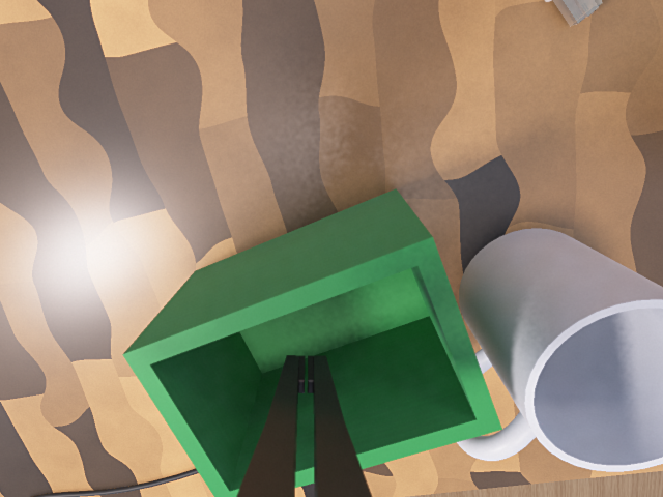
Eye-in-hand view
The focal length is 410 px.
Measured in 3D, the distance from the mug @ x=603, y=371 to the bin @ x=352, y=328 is 124 millimeters.
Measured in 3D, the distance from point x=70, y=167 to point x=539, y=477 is 344 millimeters.
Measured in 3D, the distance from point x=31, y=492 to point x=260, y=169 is 297 millimeters.
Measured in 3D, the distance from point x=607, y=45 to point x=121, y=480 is 389 millimeters.
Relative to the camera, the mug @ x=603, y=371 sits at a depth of 208 millimeters.
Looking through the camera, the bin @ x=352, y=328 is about 243 millimeters away.
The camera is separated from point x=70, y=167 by 217 millimeters.
